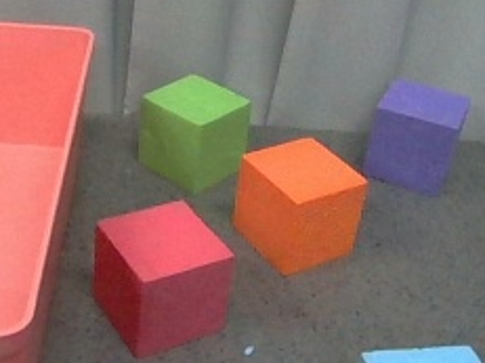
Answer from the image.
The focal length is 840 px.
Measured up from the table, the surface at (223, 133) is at 4.6 centimeters.
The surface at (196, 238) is 6.4 centimeters above the table.
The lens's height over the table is 34.9 centimeters.
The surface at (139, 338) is 1.9 centimeters above the table.
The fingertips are 27.8 centimeters off the table.
